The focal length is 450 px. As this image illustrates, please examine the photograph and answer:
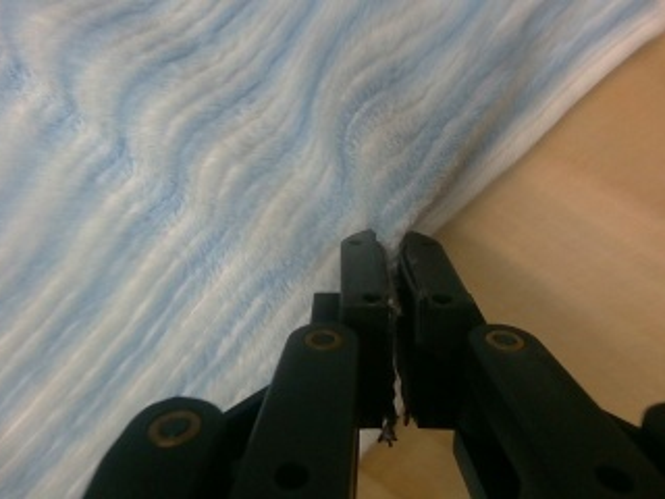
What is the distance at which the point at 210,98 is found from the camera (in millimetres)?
117

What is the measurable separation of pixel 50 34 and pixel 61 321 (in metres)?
0.075

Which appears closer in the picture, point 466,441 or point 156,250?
point 466,441

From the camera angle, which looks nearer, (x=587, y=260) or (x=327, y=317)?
(x=327, y=317)

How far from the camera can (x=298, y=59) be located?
0.377ft

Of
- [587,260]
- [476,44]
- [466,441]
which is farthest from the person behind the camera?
[587,260]

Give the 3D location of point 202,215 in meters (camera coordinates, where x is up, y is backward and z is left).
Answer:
(0.009, -0.115, 0.033)

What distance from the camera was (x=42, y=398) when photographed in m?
0.117

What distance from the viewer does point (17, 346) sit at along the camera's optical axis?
11.8 centimetres

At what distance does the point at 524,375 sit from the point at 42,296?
11.6 centimetres

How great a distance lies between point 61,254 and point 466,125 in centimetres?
10.7

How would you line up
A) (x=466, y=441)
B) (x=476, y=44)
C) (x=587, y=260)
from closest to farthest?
1. (x=466, y=441)
2. (x=476, y=44)
3. (x=587, y=260)

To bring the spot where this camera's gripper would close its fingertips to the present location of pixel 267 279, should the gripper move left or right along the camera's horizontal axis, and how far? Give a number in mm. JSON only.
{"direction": "left", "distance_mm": 27}

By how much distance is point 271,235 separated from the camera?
11.2cm

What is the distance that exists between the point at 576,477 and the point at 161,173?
0.108 metres

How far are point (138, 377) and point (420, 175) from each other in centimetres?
8.6

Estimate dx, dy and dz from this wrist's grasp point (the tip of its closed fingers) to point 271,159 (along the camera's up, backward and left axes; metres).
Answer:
(0.029, -0.003, 0.027)

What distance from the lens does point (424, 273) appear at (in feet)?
0.276

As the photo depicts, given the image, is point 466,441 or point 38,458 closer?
point 466,441

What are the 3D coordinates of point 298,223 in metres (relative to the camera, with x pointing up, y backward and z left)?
(0.006, -0.111, 0.008)

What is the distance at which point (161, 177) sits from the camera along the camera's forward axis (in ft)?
0.382

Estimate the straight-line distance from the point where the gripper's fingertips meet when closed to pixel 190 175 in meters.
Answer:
0.054

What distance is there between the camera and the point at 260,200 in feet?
0.374

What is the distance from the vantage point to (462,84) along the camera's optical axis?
4.17 inches

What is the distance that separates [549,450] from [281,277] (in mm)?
73

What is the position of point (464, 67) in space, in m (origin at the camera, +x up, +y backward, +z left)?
(0.043, -0.106, -0.031)

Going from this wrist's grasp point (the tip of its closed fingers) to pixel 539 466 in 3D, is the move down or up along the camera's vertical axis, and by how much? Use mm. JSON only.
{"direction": "down", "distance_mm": 17}
